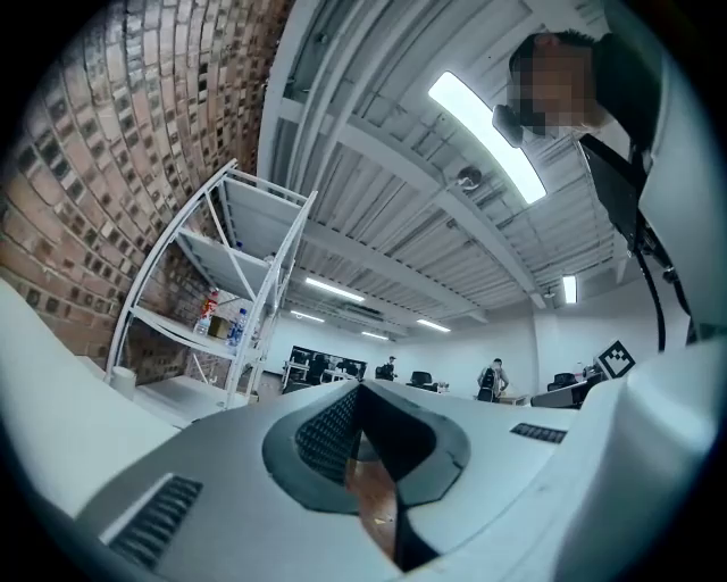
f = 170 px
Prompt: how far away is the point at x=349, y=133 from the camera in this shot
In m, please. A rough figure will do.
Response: Along the camera's viewing axis, the point at x=349, y=133 is 1.09 meters out.

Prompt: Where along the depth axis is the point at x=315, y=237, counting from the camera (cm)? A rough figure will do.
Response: Along the camera's viewing axis, the point at x=315, y=237 is 255 centimeters out.

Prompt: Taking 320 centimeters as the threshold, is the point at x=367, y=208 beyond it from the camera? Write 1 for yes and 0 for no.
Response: 0

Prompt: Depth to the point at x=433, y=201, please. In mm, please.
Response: From the viewpoint of this photo, the point at x=433, y=201 is 1529 millimeters away.

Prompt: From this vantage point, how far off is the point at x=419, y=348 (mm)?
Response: The camera sees the point at x=419, y=348 at a depth of 5212 millimeters.

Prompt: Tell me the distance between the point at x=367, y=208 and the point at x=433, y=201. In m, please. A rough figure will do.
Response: The estimated distance from the point at x=433, y=201 to the point at x=367, y=208 is 0.98 meters.

